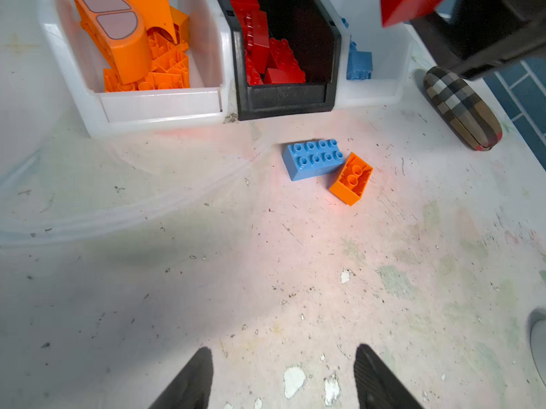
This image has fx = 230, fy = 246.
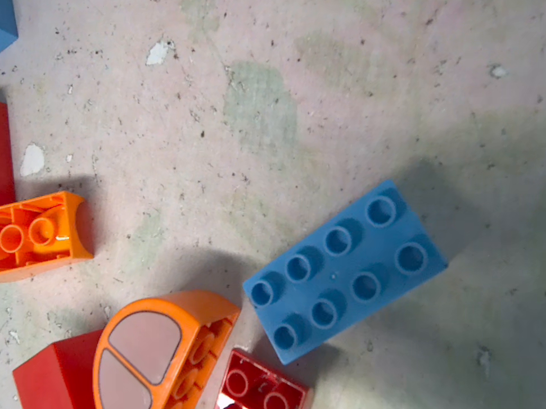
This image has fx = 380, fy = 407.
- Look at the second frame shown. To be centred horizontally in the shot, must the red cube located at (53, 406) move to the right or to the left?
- right
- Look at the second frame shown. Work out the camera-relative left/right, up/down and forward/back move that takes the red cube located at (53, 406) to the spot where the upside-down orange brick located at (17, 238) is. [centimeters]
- left by 3.4 cm, then up by 6.7 cm, then forward by 2.9 cm
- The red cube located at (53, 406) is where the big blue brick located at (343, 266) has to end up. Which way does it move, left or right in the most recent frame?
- left
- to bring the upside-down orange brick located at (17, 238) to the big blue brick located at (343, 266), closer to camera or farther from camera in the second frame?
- closer
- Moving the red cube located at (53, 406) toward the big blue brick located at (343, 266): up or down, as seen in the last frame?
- up
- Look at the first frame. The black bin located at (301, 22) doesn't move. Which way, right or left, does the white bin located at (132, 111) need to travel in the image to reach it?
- right
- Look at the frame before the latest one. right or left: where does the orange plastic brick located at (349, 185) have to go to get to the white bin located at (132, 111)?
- left
